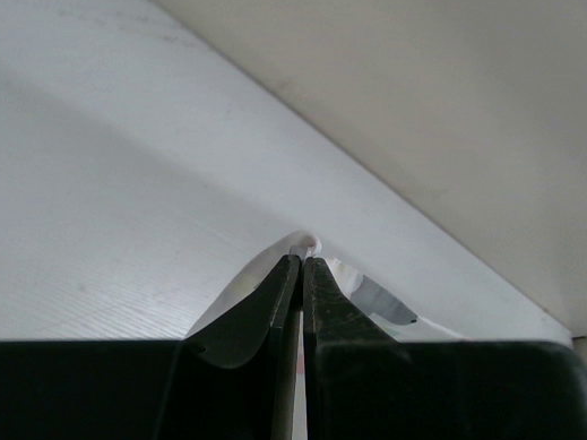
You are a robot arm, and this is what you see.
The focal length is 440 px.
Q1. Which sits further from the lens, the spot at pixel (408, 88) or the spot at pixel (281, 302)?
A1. the spot at pixel (408, 88)

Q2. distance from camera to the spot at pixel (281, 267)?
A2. 0.131 metres

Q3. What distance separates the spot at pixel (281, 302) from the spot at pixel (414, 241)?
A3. 0.542 metres

